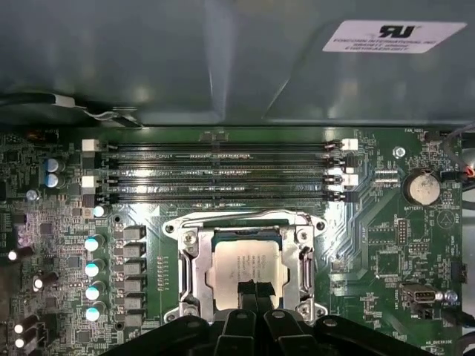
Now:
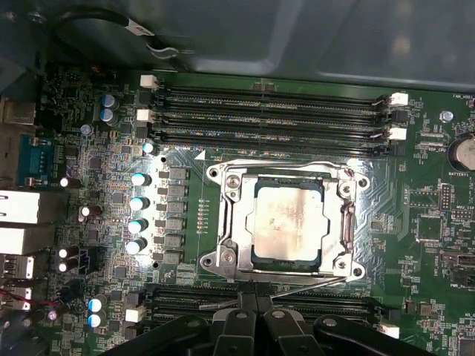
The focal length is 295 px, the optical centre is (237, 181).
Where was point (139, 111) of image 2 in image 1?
[83, 178]
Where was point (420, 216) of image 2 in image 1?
[379, 253]
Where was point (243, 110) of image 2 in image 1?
[194, 164]
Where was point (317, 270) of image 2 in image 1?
hidden
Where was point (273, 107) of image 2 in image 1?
[225, 159]
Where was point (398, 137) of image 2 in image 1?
[351, 183]
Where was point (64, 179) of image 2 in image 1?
[13, 253]
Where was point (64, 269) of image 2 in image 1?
[21, 345]
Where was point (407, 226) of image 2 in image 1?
[367, 264]
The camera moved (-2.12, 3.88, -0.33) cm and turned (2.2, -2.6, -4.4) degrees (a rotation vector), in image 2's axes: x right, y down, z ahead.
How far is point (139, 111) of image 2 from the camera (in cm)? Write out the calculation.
Same point in image 1: (83, 178)
Lens distortion: small
With the camera's turn undone = (83, 178) rotated by (-2.2, 2.6, 4.4) degrees = (100, 178)
Disparity in y = 178 - 111 = 67 px
Pixels from centre = 178 - 181 = -3 px
Depth = (focal length × move down - pixels from centre × move ahead) / disparity = (295 × 3.88 - (-3) × (-0.33)) / 67 = (1144.6 - 0.99) / 67 = 1143.61 / 67 = 17.1 cm
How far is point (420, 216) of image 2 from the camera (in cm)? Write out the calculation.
Same point in image 1: (379, 253)
Lens distortion: small
With the camera's turn undone = (379, 253) rotated by (-2.2, 2.6, 4.4) degrees = (391, 279)
Disparity in y = 279 - 216 = 63 px
Pixels from centre = 279 - 181 = 98 px
Depth = (focal length × move down - pixels from centre × move ahead) / disparity = (295 × 3.88 - 98 × (-0.33)) / 63 = (1144.6 - (-32.34)) / 63 = 1176.94 / 63 = 18.7 cm
